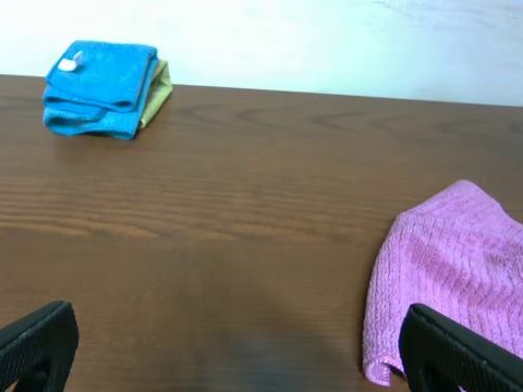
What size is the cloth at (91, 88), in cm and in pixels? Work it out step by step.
True size ≈ 11.7 cm
Edge pixels: (48, 85), (147, 93)
Size in the image = √((147 − 48)² + (93 − 85)²) = 99 px
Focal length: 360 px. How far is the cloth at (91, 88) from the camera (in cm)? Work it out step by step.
Distance = focal length × true size / size in the image = 360 × 11.7 / 99 = 42.5 cm
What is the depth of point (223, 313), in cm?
27.1
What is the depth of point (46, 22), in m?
0.55
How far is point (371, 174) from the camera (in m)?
0.43
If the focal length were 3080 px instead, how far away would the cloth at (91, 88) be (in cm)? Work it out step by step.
Distance = focal length × true size / size in the image = 3080 × 11.7 / 99 = 364.0 cm
